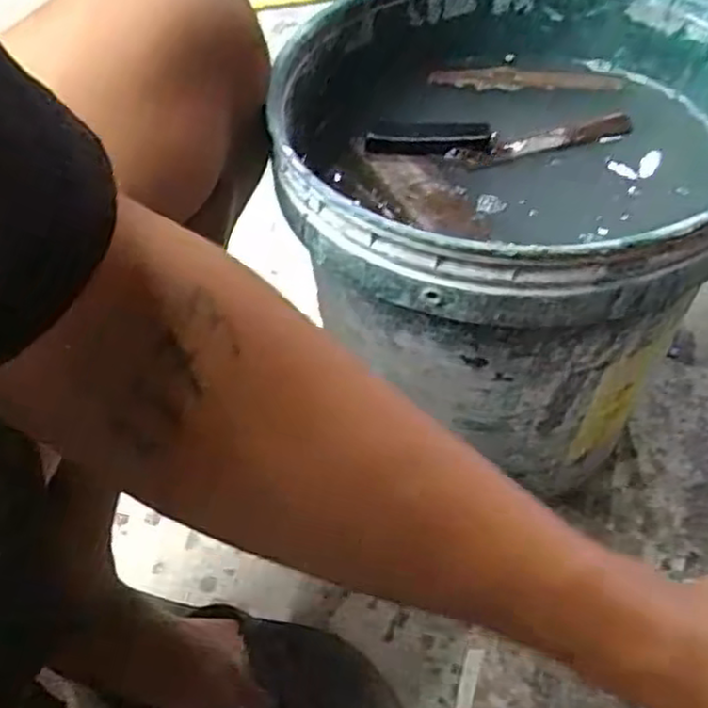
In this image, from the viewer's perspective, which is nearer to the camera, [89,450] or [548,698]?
[89,450]

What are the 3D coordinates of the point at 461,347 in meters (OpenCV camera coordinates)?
(0.063, -0.003, 0.423)

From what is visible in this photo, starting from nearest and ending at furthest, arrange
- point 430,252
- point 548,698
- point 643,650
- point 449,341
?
point 643,650 → point 430,252 → point 449,341 → point 548,698

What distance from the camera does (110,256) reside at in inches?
8.23

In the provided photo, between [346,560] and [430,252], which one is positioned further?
[430,252]

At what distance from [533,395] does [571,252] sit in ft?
0.44

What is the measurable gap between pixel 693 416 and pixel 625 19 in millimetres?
347

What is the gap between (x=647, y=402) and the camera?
0.68 m

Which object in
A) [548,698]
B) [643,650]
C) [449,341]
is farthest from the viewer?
[548,698]

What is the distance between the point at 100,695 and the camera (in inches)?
17.55

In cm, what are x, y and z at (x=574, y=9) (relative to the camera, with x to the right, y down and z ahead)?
(16.2, -25.1, 54.9)

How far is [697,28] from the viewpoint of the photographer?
49.6 cm

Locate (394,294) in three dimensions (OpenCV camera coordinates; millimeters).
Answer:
(22, -32, 393)

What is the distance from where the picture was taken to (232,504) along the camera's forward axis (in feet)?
0.77

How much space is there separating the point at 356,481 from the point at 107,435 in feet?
0.26

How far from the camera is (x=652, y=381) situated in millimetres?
701

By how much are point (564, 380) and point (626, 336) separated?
4.5 centimetres

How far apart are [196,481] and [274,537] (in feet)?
0.11

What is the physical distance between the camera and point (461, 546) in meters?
0.23

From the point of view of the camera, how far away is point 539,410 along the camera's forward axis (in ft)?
1.56

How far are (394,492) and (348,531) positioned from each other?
2.2 centimetres

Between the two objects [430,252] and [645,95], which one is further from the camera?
[645,95]

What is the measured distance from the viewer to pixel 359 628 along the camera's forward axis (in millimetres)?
557
